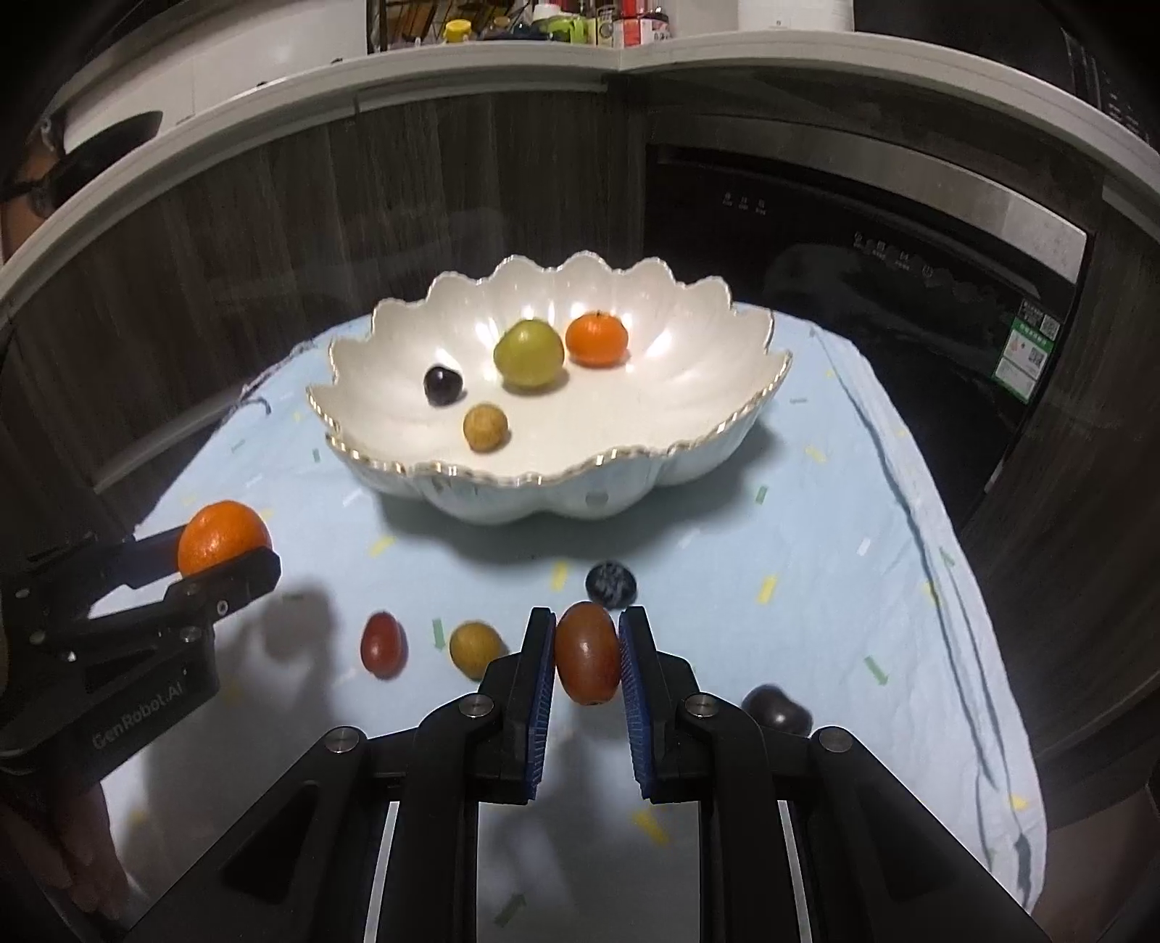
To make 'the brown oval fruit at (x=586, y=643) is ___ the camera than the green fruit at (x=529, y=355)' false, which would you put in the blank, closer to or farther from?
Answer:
Farther from
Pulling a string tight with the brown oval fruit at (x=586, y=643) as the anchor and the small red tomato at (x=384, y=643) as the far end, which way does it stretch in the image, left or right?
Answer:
Left
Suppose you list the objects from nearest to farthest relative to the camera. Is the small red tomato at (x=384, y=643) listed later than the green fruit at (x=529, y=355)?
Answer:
No
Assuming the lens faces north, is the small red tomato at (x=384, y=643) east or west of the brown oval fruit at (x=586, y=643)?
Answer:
West
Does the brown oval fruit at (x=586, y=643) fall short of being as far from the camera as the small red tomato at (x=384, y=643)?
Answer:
Yes
